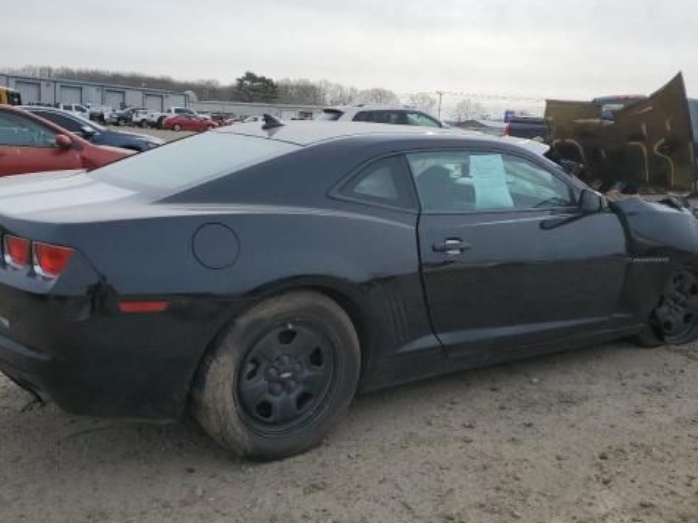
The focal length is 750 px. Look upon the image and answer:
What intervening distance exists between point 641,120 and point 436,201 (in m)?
3.75

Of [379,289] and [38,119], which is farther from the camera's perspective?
[38,119]

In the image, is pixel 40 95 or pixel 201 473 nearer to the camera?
pixel 201 473

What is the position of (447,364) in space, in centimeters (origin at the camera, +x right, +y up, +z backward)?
(48, -50, -368)

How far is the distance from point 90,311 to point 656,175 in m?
5.04

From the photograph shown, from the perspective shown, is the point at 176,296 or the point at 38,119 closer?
the point at 176,296

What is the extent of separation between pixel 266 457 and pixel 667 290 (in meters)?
2.92

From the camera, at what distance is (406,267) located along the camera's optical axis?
3.43 meters

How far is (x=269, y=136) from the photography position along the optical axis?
12.3 ft

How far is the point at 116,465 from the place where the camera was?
10.2ft

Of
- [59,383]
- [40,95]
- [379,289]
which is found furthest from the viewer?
[40,95]

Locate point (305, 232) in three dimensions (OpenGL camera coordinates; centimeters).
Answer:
(-18, 12, -314)

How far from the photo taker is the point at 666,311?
4.77 m

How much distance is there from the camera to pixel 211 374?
9.62ft

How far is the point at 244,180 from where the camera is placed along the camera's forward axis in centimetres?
320

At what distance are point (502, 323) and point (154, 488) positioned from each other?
1879 mm

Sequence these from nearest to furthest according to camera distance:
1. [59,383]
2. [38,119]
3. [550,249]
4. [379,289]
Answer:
[59,383]
[379,289]
[550,249]
[38,119]

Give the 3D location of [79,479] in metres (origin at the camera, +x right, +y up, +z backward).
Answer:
(-1.08, -0.87, -2.98)

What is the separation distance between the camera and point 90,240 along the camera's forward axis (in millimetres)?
2743

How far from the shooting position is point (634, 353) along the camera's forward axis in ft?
15.5

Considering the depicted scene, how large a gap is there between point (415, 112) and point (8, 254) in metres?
11.0

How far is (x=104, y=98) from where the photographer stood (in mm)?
79143

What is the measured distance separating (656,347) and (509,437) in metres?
1.83
